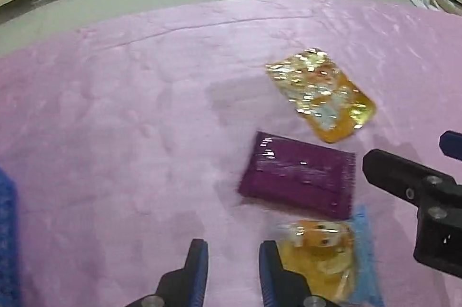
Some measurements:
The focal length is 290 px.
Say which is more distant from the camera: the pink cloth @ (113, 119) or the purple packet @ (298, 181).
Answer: The pink cloth is more distant.
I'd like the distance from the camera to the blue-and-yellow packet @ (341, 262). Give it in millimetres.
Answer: It's roughly 167 mm from the lens.
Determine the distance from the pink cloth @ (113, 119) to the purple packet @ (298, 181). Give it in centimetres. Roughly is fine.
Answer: The distance is about 15 cm.
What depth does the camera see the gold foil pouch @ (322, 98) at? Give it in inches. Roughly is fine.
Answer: I'd estimate 9 in.
